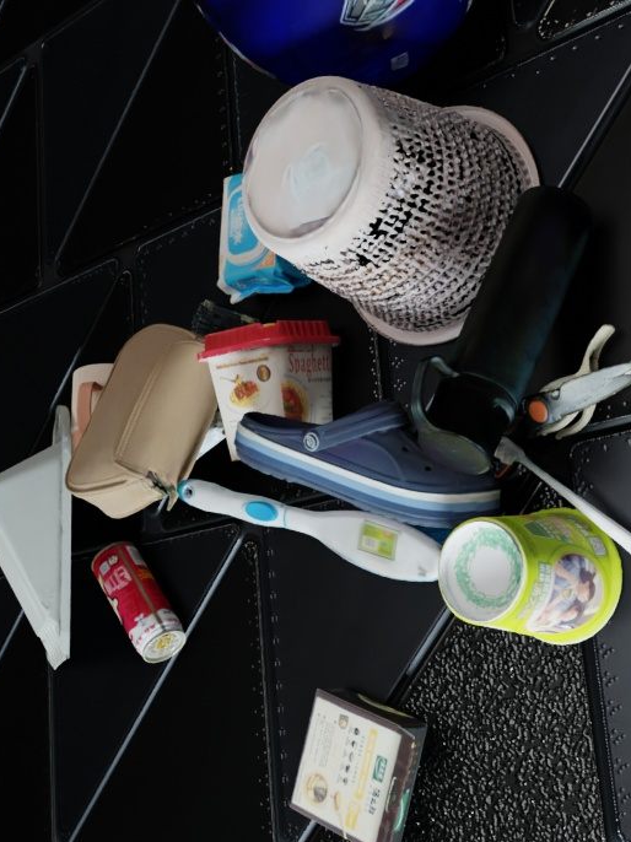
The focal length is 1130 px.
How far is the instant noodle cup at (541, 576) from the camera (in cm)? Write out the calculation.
Edges: (438, 577), (623, 577)
True size across the view ≈ 14.5 cm
Apparent size = 623 - 438 = 185 px
Depth = focal length × true size / apparent size = 1130 × 14.5 / 185 = 88.6 cm
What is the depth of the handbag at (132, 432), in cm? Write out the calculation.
Edges: (199, 338), (84, 501)
True size across the view ≈ 20.5 cm
Apparent size = √((199 - 84)² + (501 - 338)²) = 199 px
Depth = focal length × true size / apparent size = 1130 × 20.5 / 199 = 116.4 cm
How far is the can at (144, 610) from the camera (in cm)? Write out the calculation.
Edges: (106, 547), (171, 659)
True size across the view ≈ 13.9 cm
Apparent size = √((171 - 106)² + (659 - 547)²) = 129 px
Depth = focal length × true size / apparent size = 1130 × 13.9 / 129 = 121.8 cm
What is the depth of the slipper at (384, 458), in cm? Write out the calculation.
Edges: (244, 414), (498, 510)
True size across the view ≈ 23.3 cm
Apparent size = √((498 - 244)² + (510 - 414)²) = 272 px
Depth = focal length × true size / apparent size = 1130 × 23.3 / 272 = 96.8 cm
